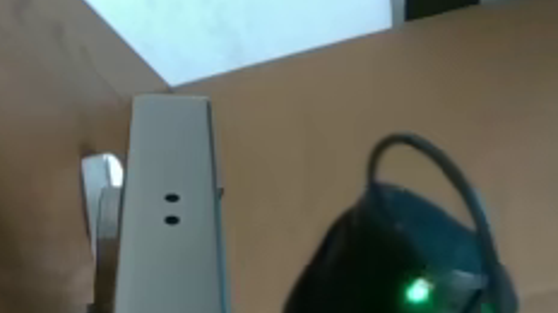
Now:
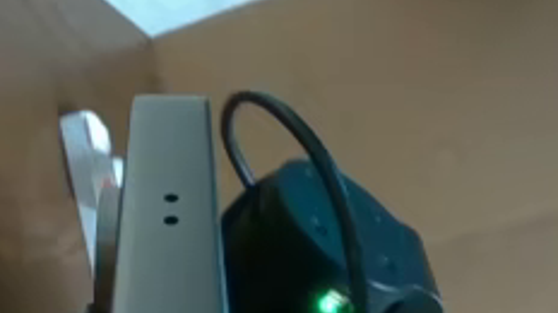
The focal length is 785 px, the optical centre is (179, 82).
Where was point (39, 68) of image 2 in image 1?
[66, 108]
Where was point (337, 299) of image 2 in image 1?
moved
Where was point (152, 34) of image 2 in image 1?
[174, 85]
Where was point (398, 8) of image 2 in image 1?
[417, 77]
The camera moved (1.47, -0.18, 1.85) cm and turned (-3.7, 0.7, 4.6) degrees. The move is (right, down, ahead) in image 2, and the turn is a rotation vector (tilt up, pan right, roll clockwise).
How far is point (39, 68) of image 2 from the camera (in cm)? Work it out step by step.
Same point in image 1: (66, 108)
Lens distortion: small
Corrected for the turn = (66, 108) rotated by (3.7, -0.7, -4.6) degrees = (57, 67)
Shift in x = 57 − 39 = 18 px
Pixels from centre = 57 − 179 = -122 px
Depth = (focal length × move right − pixels from centre × move ahead) / shift = (785 × 1.47 − (-122) × 1.85) / 18 = (1153.95 − (-225.7)) / 18 = 1379.65 / 18 = 76.6 cm
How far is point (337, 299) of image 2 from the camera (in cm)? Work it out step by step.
Same point in image 1: it moved, so can't triangulate
Depth by eye ≈ 23.4 cm
